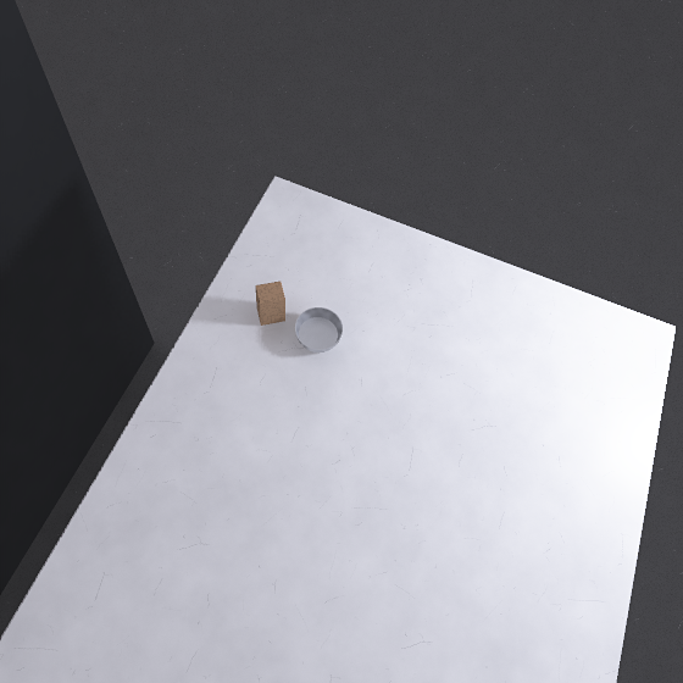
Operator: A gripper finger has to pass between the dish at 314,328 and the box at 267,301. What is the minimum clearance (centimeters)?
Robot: 1.6
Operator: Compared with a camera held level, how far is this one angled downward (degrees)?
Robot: 63
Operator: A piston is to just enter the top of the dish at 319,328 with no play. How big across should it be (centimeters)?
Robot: 5.5
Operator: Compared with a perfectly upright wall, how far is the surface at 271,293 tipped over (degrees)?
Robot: 89
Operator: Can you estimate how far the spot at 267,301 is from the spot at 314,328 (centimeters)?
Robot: 7.5
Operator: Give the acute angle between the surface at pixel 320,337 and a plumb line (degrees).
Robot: 90
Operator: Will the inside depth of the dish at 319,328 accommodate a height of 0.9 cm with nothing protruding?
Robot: Yes
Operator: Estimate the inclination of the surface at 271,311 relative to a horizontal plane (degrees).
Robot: 90
